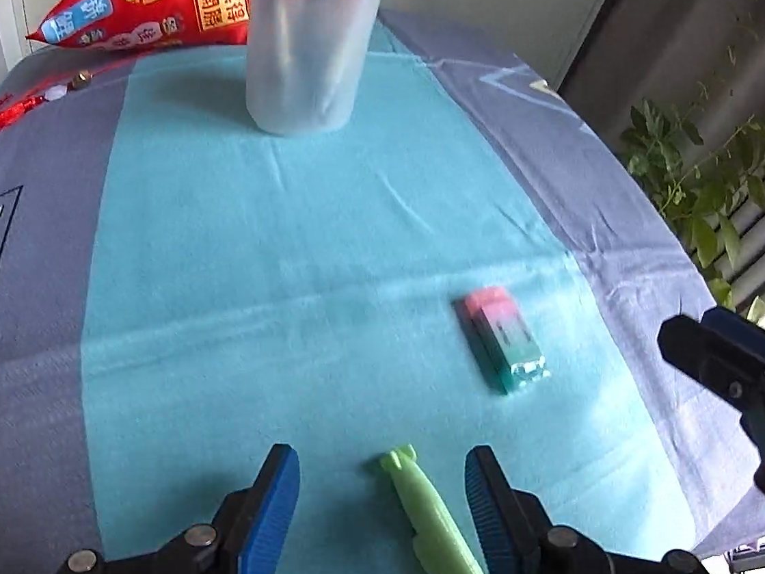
Input: The length of the pink-and-green eraser @ (502, 339) is what in inches? A rough figure will do. Digits only.
Output: 2
Input: Distance from the pink-and-green eraser @ (502, 339) to the frosted pen cup @ (309, 54) in inches? A rough figure will do. Digits only.
Output: 7
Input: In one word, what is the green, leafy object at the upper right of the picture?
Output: Plant
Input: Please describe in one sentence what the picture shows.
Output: The picture shows a gripper above a table covered with a blue and purple cloth, on which there are a green pen-like object, a pink-and-green eraser, a translucent cup and a red package, with a leafy plant to the right.
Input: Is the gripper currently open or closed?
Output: The gripper is open.
